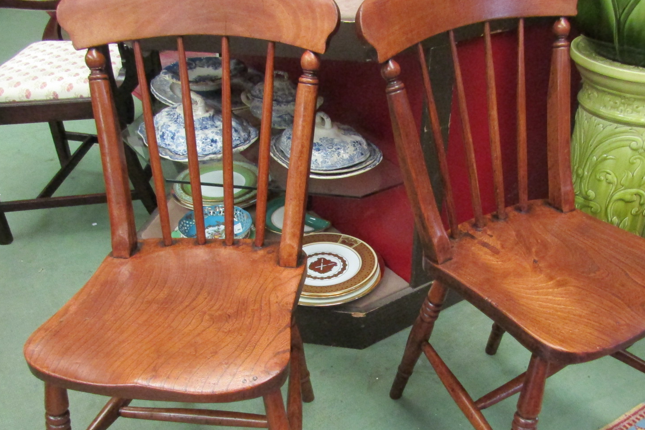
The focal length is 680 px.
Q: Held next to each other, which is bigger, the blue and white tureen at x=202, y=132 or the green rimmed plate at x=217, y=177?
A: The blue and white tureen.
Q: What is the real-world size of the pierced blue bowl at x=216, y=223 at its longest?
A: 0.18 meters.
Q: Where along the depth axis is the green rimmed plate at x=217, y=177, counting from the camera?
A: 1.81 meters.
